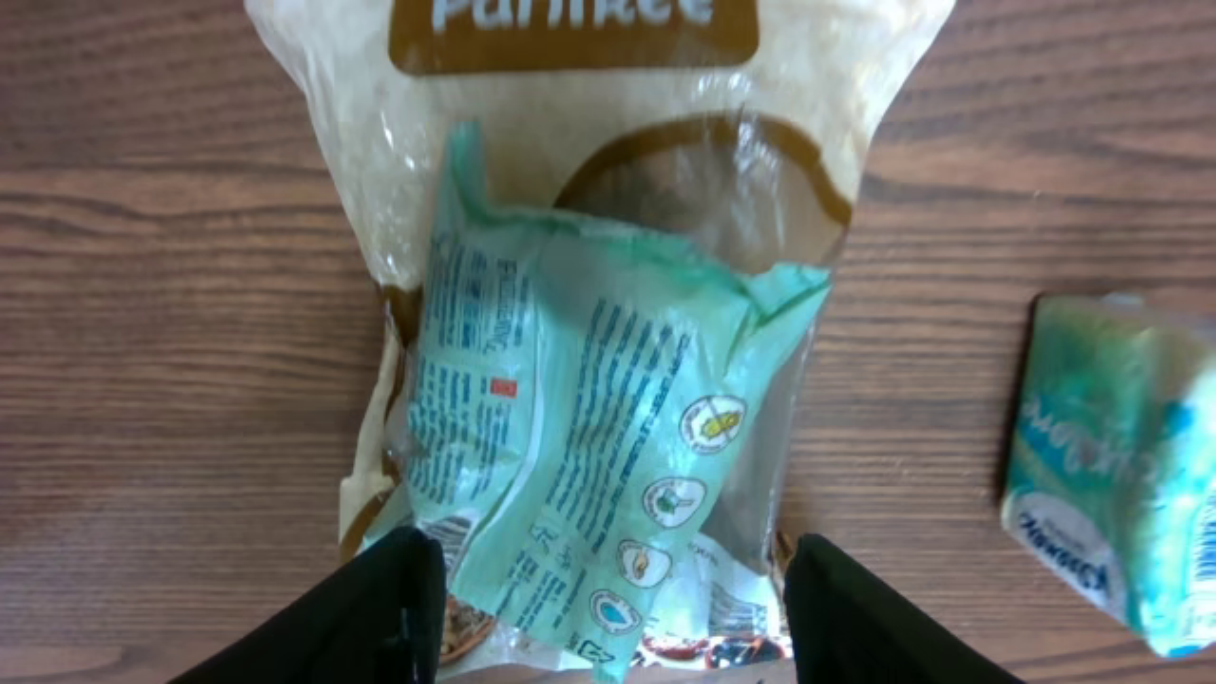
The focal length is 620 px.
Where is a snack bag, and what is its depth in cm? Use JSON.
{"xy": [593, 75], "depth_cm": 11.3}
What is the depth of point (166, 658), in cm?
21.9
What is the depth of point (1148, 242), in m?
0.165
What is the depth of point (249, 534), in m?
0.201
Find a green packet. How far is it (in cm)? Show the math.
Pixel: (1108, 512)
Endpoints: (1109, 297), (1109, 612)
Apparent size = 612 - 297 = 315 px
True size ≈ 7.9 cm
Depth = focal length · true size / apparent size = 620 · 7.9 / 315 = 15.5 cm
